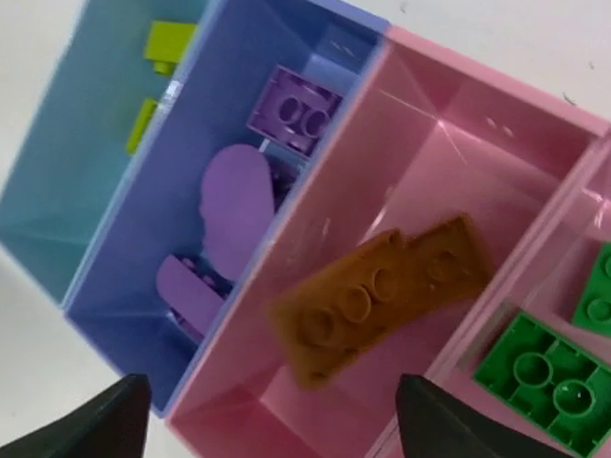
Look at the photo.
Looking from the camera, where would a wedge on the purple end brick @ (293, 114) stop it from drifting sideways into the green-yellow lego @ (170, 36), left or right?
Left.
If you cut the photo vertically between the purple end brick @ (293, 114) and the green brick @ (534, 369), would the green brick @ (534, 369) be on the left-hand piece?
No.
